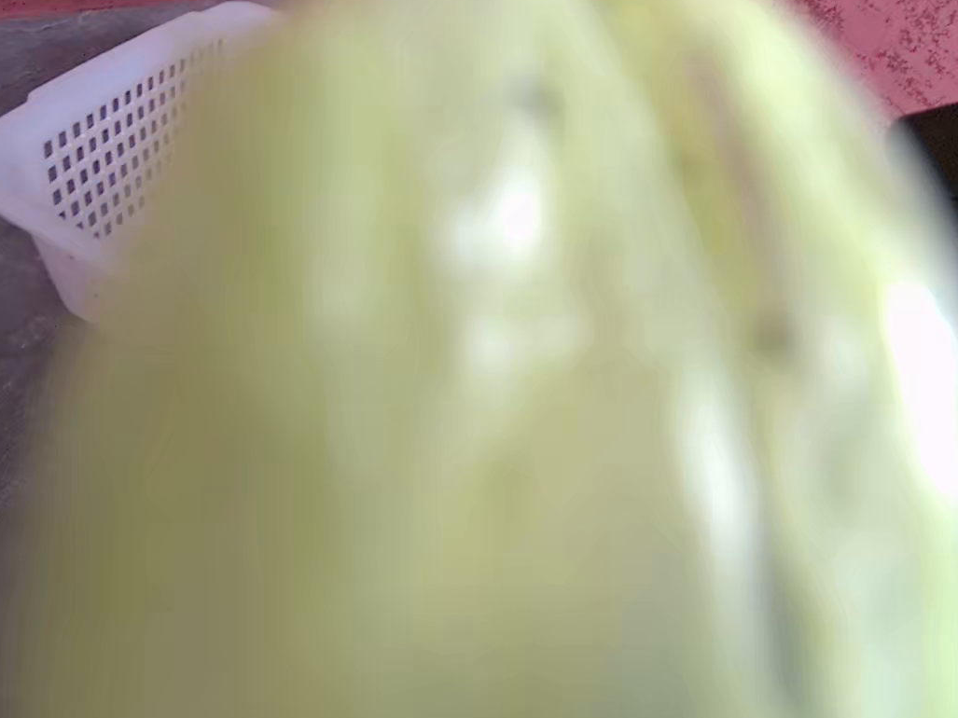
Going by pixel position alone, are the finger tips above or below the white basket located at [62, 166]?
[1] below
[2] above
1

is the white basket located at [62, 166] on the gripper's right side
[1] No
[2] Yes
1

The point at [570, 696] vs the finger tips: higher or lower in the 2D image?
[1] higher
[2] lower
2

